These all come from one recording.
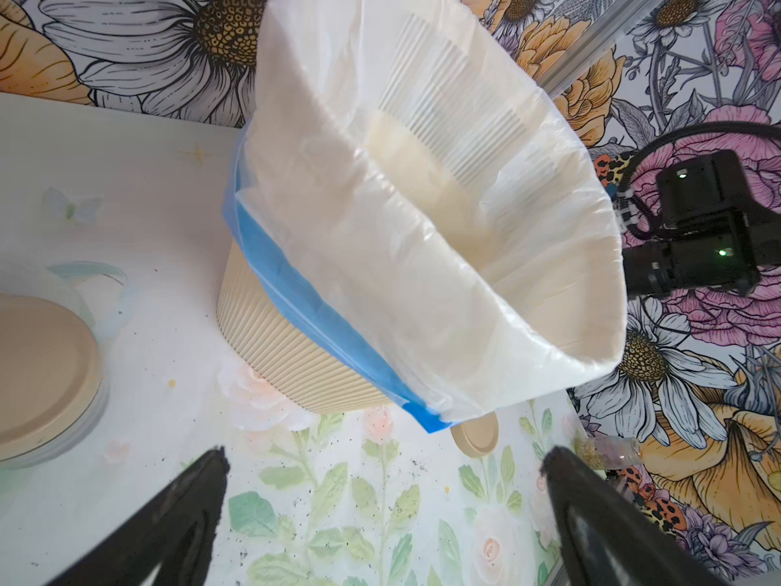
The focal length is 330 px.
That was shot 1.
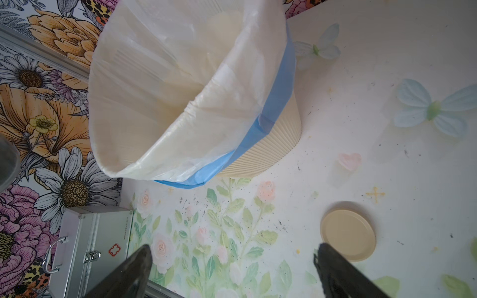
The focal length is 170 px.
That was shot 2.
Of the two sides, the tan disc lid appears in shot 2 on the right.
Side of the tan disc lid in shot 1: left.
